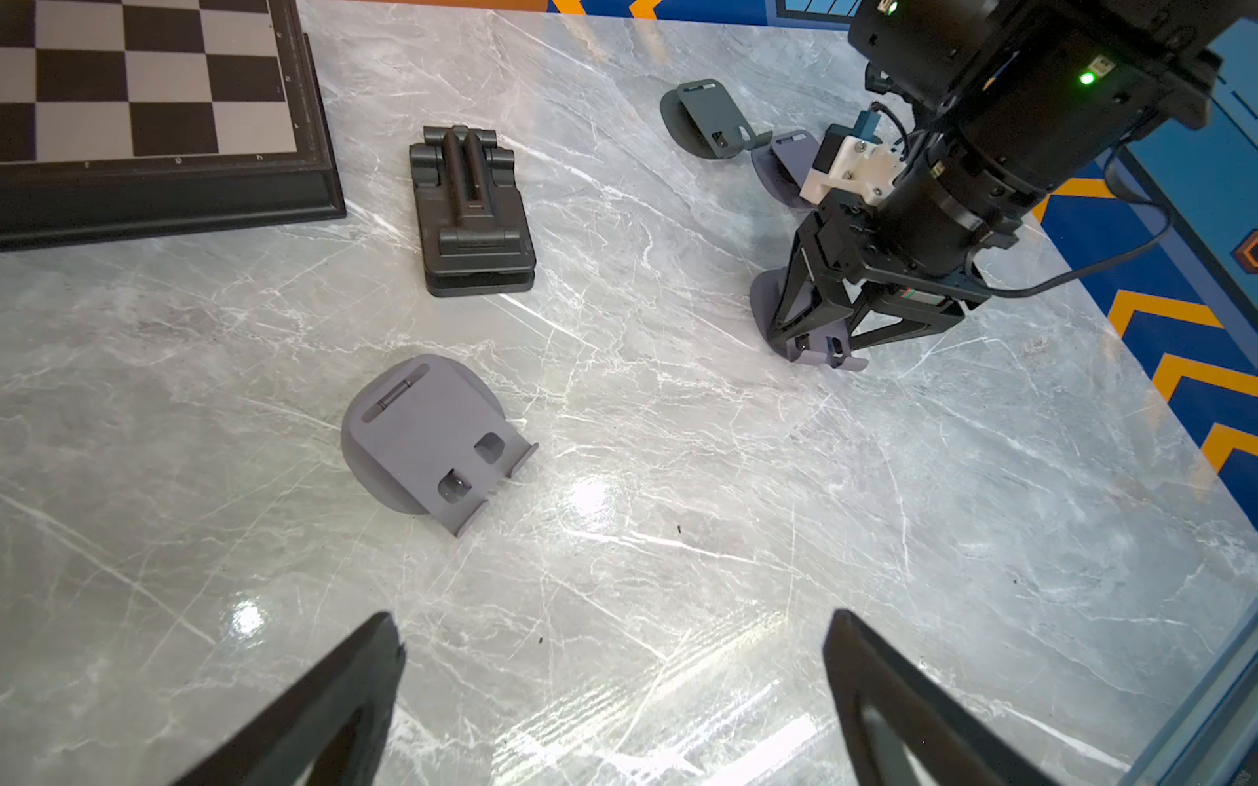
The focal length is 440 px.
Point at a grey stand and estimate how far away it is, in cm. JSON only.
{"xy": [782, 162], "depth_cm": 40.1}
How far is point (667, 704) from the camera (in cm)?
23.5
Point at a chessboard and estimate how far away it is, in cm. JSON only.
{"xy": [136, 81], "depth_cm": 23.6}
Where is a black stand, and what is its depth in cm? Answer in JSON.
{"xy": [472, 210], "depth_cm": 27.2}
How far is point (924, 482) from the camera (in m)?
0.337
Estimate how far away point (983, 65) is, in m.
0.200
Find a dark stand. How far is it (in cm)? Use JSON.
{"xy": [708, 118], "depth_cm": 39.4}
